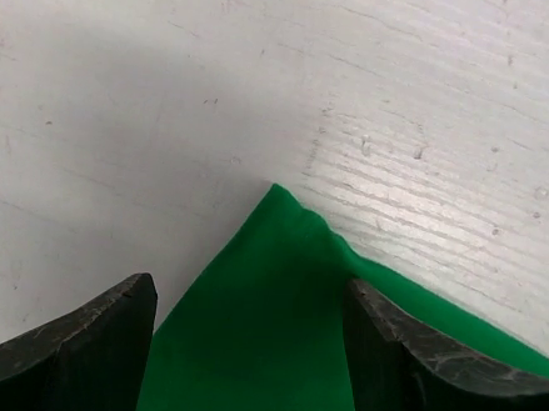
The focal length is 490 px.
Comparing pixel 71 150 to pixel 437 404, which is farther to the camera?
pixel 71 150

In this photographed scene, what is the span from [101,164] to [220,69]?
49 mm

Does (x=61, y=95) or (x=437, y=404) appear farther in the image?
(x=61, y=95)

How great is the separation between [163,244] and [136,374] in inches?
1.78

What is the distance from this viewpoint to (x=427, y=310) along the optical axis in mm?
159

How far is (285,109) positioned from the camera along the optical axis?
0.518ft

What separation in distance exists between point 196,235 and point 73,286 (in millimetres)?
45

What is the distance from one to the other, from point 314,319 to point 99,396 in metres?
0.08

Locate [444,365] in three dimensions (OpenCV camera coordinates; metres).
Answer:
(0.028, 0.026, 0.080)

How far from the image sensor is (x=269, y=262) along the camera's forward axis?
0.16 m

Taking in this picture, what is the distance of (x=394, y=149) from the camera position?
0.16 meters

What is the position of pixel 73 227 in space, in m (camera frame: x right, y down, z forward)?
(-0.066, 0.007, 0.159)

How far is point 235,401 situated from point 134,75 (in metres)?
0.11

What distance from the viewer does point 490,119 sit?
158mm

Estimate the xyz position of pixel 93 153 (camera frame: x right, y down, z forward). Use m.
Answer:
(-0.059, -0.017, 0.158)

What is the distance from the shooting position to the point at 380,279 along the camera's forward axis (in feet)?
0.52

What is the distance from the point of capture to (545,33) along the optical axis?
0.515 ft

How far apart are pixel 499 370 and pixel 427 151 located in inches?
3.64

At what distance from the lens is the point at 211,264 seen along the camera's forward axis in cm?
15.9

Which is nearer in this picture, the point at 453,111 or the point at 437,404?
the point at 437,404

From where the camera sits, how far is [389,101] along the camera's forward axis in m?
0.16
